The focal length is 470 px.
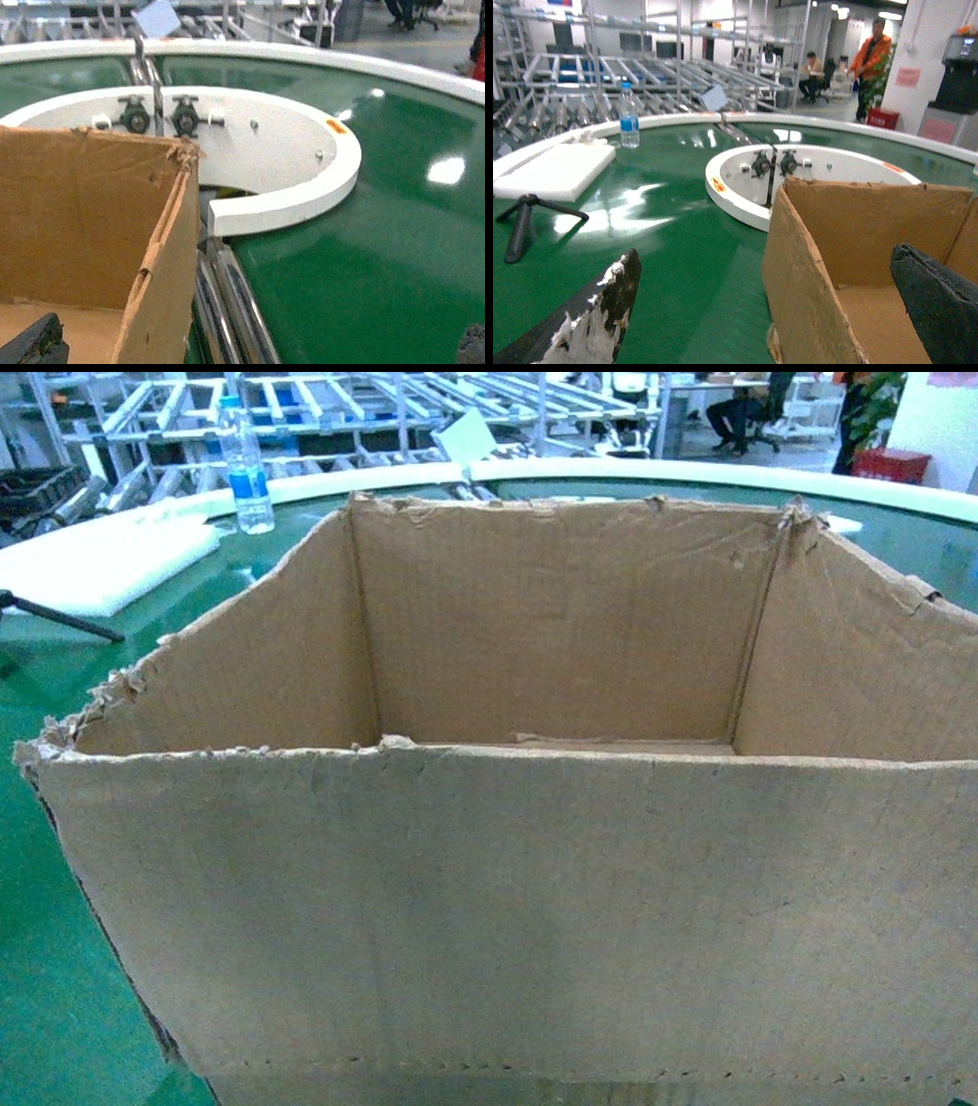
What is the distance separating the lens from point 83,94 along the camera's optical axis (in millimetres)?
1002

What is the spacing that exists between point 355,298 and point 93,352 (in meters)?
0.29

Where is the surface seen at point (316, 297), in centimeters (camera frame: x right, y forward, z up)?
(8.3, 53.2, -13.1)

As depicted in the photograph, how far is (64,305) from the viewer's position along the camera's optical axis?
46.2 centimetres

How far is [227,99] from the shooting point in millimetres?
1066

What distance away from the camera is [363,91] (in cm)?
125.3

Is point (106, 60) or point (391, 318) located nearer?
point (391, 318)

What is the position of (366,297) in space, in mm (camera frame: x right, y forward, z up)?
(141, 539, -132)

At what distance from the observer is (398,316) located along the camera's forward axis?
1.687ft

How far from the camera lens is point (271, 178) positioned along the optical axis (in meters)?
1.06

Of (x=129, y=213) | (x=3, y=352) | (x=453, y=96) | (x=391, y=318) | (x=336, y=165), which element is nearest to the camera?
(x=3, y=352)

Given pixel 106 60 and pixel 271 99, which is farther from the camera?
pixel 106 60

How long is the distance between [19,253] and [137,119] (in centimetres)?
63.8

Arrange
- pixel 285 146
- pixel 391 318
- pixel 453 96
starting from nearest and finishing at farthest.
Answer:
pixel 391 318 → pixel 285 146 → pixel 453 96

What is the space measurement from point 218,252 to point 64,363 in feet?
1.65

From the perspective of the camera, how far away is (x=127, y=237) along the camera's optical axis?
42.0cm

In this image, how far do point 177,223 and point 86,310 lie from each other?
0.23 meters

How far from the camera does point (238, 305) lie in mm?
506

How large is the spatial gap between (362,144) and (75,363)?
0.70 meters

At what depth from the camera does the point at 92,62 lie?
4.533 ft

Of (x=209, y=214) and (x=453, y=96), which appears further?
(x=453, y=96)

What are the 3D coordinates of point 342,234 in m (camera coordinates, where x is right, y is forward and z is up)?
(0.137, 0.652, -0.073)

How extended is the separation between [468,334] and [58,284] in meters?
0.43
